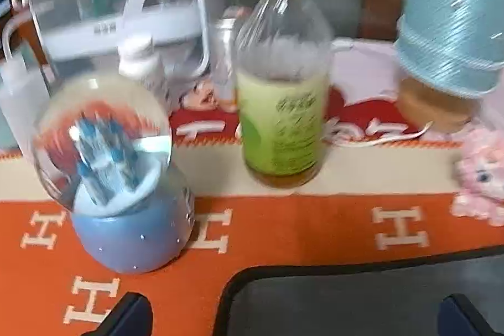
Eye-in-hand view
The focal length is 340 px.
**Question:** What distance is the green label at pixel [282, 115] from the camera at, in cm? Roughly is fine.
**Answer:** 24 centimeters.

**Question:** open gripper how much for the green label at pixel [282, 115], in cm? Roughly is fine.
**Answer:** 6 centimeters.

